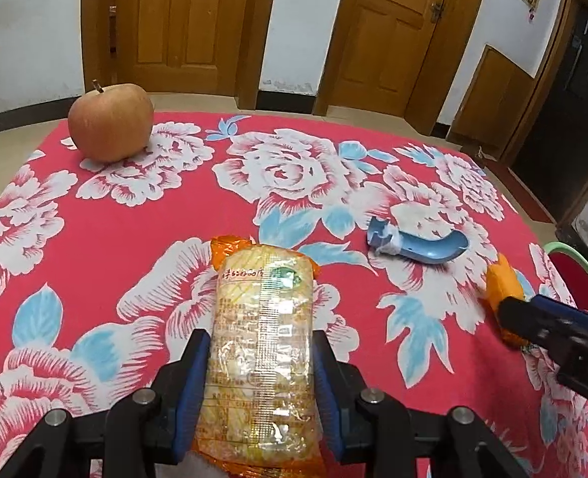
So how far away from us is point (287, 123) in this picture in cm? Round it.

32

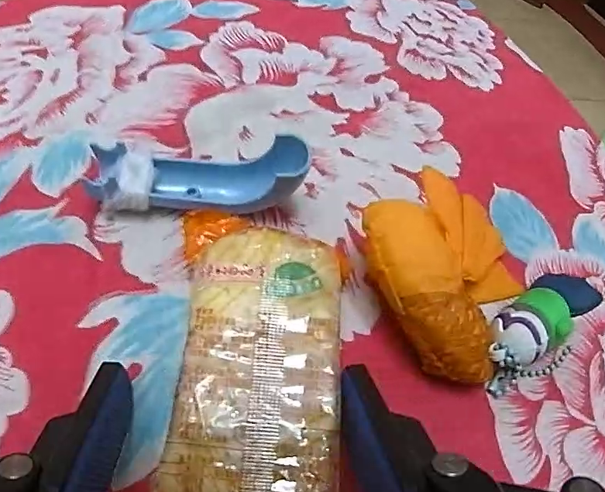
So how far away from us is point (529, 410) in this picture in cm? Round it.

14

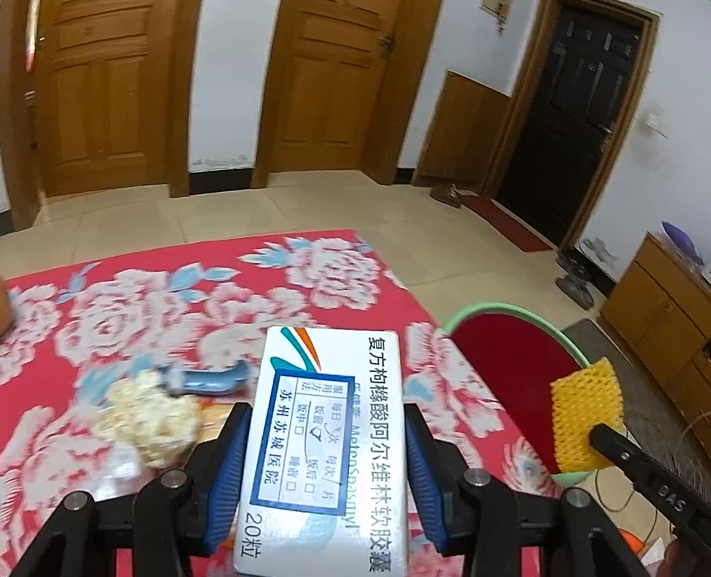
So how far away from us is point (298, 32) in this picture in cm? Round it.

155

